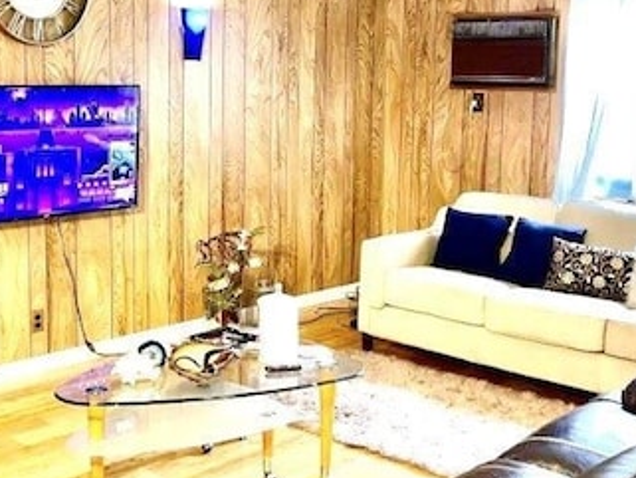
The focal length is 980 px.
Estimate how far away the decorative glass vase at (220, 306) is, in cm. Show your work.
Opposite edges: (227, 285), (227, 326)
Actual size ~ 21.5 cm
Size in the image = 326 - 285 = 41 px
Distance from the camera = focal length * actual size / size in the image = 980 * 21.5 / 41 = 513.9 cm
